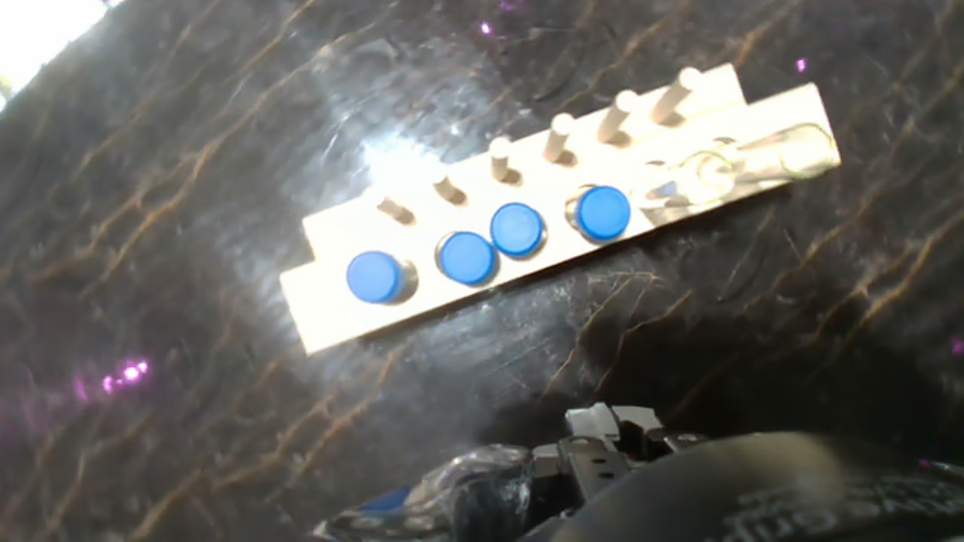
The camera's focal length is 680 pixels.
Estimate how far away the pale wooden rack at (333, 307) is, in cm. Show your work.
Physical size ≈ 23.8 cm
Edge pixels: (282, 288), (820, 97)
Apparent size = √((820 - 282)² + (288 - 97)²) = 571 px
Distance = focal length · physical size / apparent size = 680 · 23.8 / 571 = 28.3 cm
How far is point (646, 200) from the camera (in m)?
0.274
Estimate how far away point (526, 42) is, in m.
0.366
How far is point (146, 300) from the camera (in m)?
0.366
